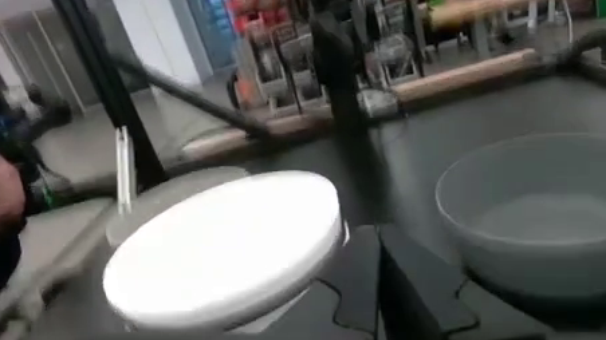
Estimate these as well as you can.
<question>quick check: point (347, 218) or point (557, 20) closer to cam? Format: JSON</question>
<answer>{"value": "point (347, 218)"}</answer>
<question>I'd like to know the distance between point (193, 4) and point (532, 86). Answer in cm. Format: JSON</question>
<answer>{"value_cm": 435}</answer>
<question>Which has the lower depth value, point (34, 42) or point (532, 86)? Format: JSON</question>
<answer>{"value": "point (532, 86)"}</answer>
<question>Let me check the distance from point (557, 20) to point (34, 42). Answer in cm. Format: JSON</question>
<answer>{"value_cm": 456}</answer>
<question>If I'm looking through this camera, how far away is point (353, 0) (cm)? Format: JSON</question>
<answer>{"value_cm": 52}</answer>
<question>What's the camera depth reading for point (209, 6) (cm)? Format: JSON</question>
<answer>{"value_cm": 444}</answer>
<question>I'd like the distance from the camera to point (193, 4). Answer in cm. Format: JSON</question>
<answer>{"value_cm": 443}</answer>
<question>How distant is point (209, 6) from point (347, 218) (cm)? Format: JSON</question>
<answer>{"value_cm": 445}</answer>
